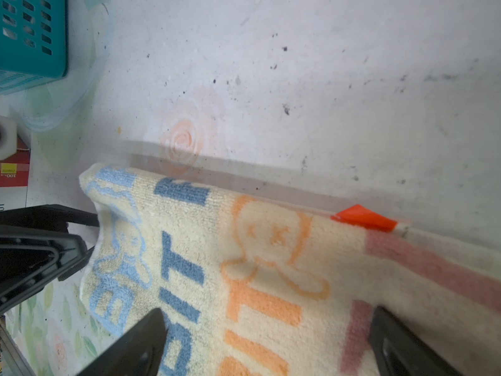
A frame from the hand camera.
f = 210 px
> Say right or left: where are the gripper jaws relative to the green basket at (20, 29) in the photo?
right
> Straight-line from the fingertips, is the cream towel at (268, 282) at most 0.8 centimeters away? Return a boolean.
false
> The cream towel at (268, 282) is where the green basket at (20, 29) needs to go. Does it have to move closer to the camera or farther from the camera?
closer
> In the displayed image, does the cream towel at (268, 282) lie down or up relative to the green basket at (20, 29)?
down
